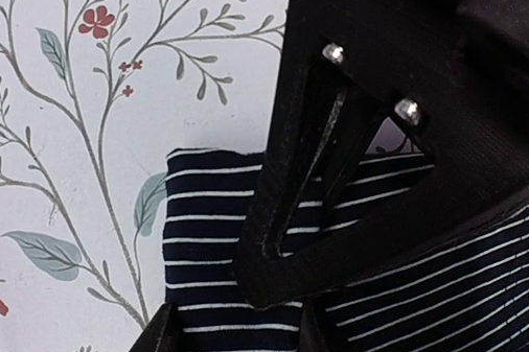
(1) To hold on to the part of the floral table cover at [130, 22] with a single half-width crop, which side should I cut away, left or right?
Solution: right
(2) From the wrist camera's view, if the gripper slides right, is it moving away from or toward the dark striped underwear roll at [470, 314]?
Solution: toward
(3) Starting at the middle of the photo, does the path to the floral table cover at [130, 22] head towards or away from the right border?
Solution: away from
